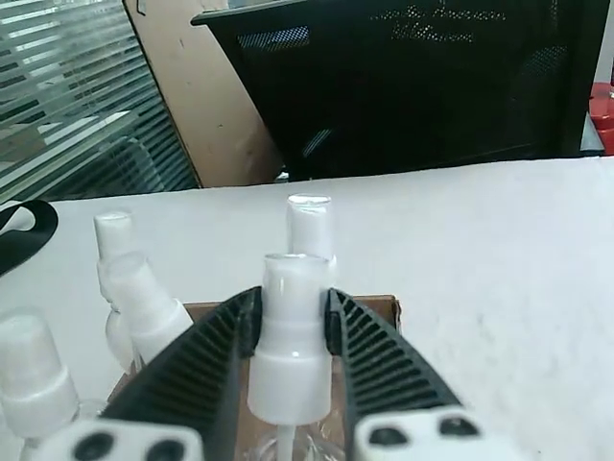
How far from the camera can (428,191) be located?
0.45 m

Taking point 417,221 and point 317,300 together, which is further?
point 417,221

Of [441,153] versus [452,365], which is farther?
[441,153]

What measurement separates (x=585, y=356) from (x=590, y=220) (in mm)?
144

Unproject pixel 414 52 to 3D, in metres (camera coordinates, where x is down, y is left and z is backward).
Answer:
(-0.215, -0.121, -0.523)

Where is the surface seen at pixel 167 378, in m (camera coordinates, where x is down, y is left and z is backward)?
(0.031, 0.031, -0.090)

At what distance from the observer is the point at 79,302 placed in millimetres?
411

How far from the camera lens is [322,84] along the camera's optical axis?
58.9 centimetres

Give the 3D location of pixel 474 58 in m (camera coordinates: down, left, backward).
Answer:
(-0.204, -0.189, -0.512)

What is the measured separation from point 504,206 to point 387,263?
0.13 m

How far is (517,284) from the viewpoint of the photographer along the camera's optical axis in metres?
0.32

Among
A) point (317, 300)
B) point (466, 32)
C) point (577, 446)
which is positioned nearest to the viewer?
point (317, 300)

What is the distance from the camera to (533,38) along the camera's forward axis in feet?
1.58

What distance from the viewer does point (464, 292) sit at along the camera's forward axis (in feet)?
1.05

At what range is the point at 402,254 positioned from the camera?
1.214 feet

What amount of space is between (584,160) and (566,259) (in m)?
0.16

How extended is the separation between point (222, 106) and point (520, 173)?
2.859 ft

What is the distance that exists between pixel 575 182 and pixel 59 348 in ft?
1.57

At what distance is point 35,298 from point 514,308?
1.430ft

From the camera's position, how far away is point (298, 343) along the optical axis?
12.7cm

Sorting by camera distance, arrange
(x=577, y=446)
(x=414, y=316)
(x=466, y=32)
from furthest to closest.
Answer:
(x=466, y=32)
(x=414, y=316)
(x=577, y=446)

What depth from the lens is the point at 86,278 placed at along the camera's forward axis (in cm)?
44.4

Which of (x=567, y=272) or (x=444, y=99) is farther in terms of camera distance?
(x=444, y=99)
